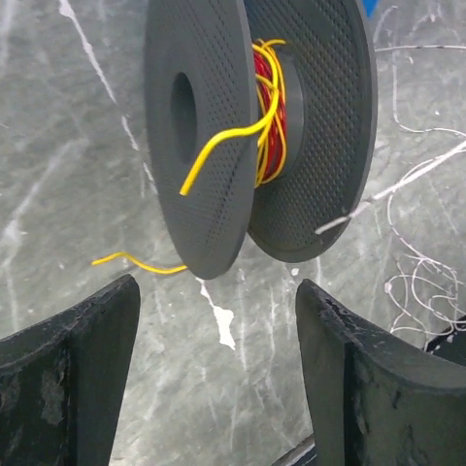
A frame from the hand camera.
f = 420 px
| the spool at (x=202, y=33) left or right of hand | left |
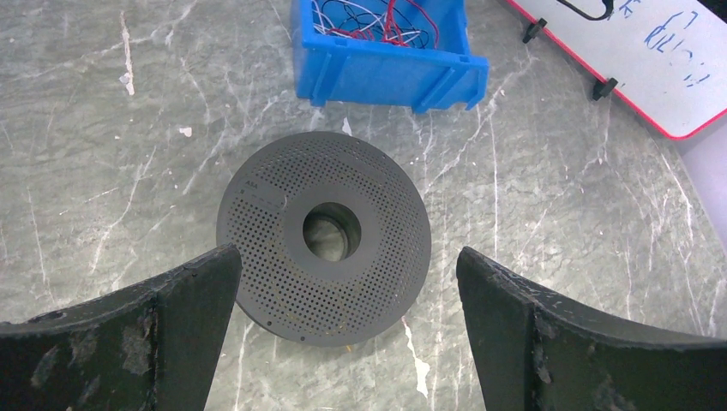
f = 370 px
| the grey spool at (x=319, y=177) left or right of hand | left |
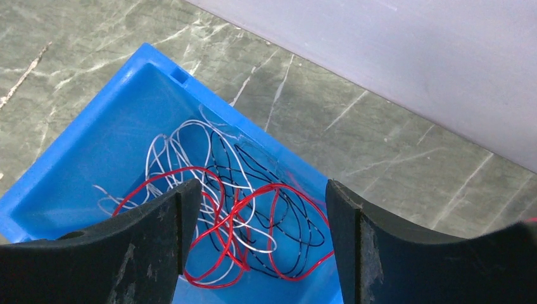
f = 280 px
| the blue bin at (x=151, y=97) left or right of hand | left |
